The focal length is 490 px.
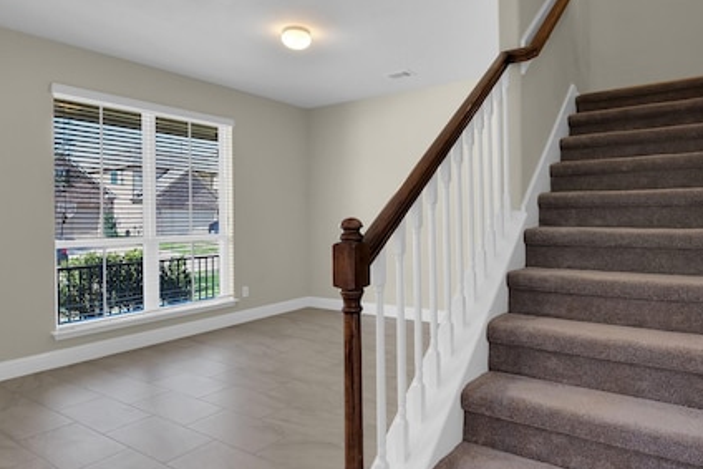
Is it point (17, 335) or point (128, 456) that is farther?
point (17, 335)

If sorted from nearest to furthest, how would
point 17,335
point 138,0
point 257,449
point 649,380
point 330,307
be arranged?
point 649,380 → point 257,449 → point 138,0 → point 17,335 → point 330,307

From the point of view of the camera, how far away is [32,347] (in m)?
4.03

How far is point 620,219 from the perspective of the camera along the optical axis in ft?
7.54

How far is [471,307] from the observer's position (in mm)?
1992

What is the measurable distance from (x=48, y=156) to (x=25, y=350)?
1.50 m

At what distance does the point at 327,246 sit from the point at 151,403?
321 cm

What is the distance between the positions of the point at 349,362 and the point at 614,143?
220cm

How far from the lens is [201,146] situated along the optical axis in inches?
206

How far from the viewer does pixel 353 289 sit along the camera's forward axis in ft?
4.33

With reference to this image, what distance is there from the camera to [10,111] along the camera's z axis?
12.8 ft

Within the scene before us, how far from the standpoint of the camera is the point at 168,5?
3381mm

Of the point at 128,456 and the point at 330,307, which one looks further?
the point at 330,307

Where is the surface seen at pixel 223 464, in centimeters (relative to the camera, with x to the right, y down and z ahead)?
(-60, 109, 242)

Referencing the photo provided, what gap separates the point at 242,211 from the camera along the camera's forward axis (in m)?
5.60

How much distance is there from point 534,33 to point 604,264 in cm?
134

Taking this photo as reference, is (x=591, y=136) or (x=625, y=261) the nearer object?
(x=625, y=261)

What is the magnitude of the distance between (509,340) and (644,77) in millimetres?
3492

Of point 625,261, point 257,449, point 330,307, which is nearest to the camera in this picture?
point 625,261

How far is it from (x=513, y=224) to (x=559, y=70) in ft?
4.37

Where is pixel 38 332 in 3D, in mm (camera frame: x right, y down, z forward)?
(-2400, 755, 4064)

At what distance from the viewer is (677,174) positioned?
2.34m

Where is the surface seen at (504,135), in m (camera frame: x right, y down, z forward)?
(0.74, -0.47, 2.28)
